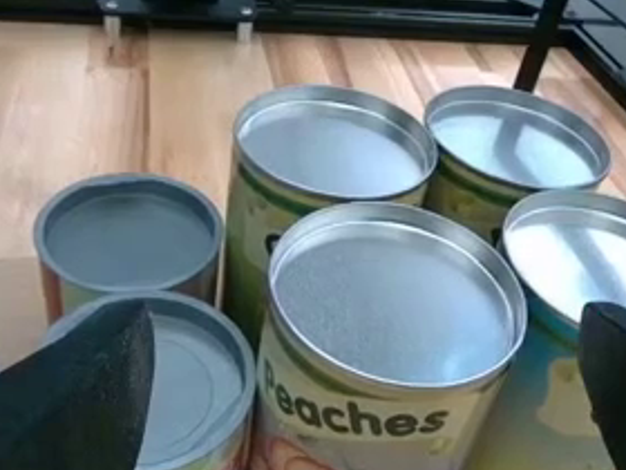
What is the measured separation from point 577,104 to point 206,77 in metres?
0.305

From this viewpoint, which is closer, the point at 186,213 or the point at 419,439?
the point at 419,439

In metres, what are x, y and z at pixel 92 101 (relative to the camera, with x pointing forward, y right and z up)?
(0.497, -0.152, 0.092)

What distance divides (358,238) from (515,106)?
0.369 ft

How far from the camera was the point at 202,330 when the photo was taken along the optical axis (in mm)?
228

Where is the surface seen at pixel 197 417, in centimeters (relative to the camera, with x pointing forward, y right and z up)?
(20.4, -3.2, -5.1)

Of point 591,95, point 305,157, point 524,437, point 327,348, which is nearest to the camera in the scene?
point 327,348

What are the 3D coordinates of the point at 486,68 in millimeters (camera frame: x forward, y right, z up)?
(627, 151, 145)

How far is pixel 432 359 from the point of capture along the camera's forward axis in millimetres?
176

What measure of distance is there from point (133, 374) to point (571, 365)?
13.6 cm

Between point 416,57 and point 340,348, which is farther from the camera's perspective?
point 416,57

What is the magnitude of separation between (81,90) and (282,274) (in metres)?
0.369

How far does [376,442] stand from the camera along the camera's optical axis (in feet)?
0.589

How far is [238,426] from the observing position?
7.92 inches

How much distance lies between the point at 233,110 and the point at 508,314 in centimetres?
35.7

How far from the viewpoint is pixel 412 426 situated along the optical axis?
0.176 m

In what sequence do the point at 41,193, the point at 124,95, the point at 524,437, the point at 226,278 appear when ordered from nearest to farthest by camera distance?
the point at 524,437 < the point at 226,278 < the point at 41,193 < the point at 124,95

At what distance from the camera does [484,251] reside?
0.668 feet

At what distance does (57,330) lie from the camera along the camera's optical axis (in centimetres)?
21.5

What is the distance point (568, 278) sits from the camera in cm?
20.4

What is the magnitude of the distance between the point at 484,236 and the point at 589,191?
0.121 feet

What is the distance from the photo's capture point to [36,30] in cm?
56.4

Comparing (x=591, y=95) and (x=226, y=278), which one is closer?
(x=226, y=278)
